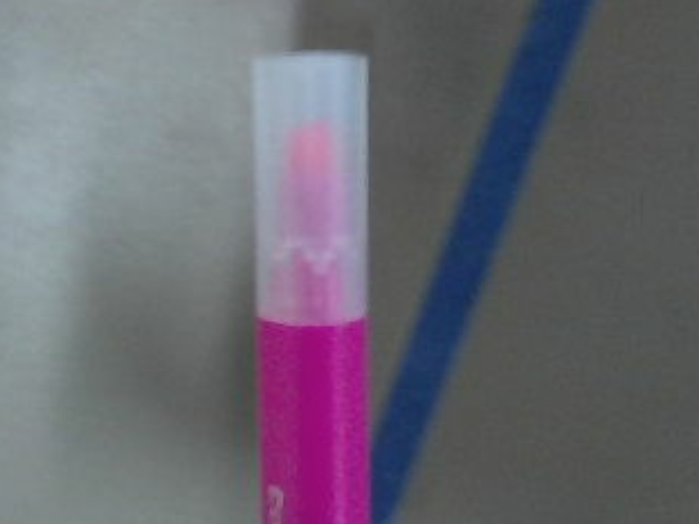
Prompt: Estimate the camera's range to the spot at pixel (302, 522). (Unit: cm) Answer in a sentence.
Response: The distance between the lens and the spot at pixel (302, 522) is 15 cm.

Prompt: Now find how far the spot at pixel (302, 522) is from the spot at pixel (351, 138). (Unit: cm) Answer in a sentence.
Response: The spot at pixel (351, 138) and the spot at pixel (302, 522) are 6 cm apart.

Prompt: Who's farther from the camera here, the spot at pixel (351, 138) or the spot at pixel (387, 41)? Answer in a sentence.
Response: Looking at the spot at pixel (351, 138) and the spot at pixel (387, 41), the one further back is the spot at pixel (387, 41).

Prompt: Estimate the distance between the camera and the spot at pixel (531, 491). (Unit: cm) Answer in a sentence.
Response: The spot at pixel (531, 491) has a depth from the camera of 21 cm.

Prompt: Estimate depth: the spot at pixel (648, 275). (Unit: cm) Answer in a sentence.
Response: The camera sees the spot at pixel (648, 275) at a depth of 20 cm.

